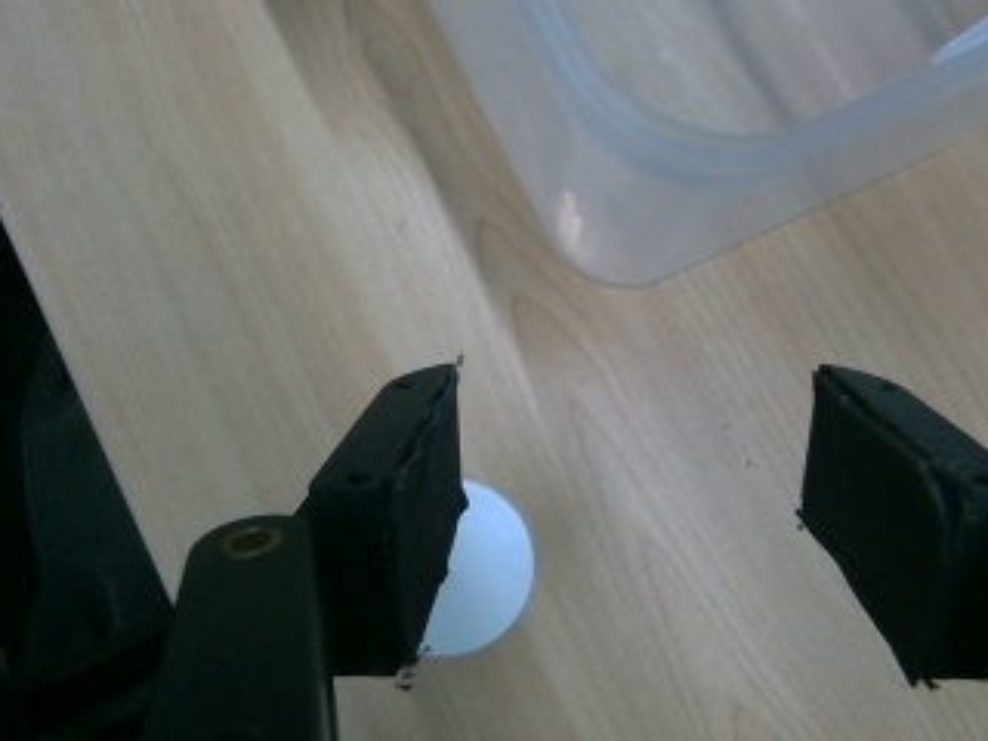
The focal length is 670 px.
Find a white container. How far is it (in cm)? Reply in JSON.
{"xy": [480, 569], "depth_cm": 15.4}
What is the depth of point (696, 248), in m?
0.23
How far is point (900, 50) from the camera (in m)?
0.25
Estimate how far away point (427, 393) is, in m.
0.09
